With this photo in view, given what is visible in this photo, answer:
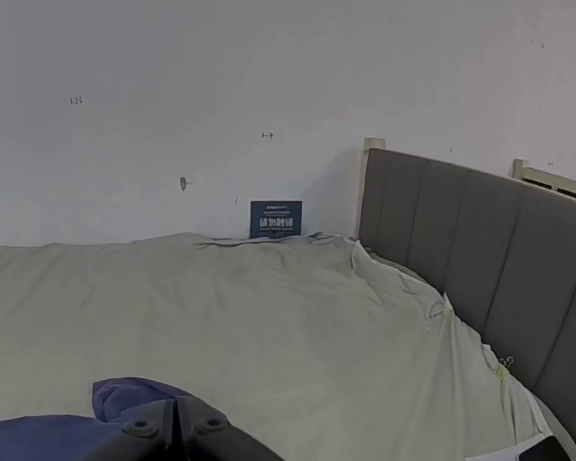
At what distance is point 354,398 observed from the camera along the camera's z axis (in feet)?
1.56

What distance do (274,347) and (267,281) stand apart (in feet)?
0.83

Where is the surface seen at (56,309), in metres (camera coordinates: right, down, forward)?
(-0.458, 0.161, 0.599)

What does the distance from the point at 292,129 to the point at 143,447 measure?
1155 mm

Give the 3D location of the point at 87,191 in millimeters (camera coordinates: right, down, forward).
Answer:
(-639, -136, 1025)

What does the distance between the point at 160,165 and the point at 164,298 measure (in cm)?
53.3

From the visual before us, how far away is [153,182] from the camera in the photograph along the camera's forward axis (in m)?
1.08

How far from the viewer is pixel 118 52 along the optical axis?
93.7 cm

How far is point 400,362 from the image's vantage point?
55.4 centimetres

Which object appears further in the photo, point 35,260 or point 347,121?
point 347,121

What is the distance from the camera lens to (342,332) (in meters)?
0.63

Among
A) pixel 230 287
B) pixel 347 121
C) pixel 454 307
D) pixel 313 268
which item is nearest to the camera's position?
pixel 454 307

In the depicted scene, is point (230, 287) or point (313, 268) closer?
point (230, 287)

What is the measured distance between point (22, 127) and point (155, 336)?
88.2 centimetres

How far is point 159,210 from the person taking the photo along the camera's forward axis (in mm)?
1111

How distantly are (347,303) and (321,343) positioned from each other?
15.4cm

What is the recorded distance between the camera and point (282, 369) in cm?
52.5

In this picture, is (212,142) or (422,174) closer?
(422,174)

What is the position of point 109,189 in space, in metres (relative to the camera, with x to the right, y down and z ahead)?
(-0.567, -0.140, 1.044)

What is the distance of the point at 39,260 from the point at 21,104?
21.09 inches

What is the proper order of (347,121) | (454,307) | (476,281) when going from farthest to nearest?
(347,121), (454,307), (476,281)

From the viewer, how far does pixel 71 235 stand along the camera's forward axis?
3.429 feet

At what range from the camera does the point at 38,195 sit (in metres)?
0.98
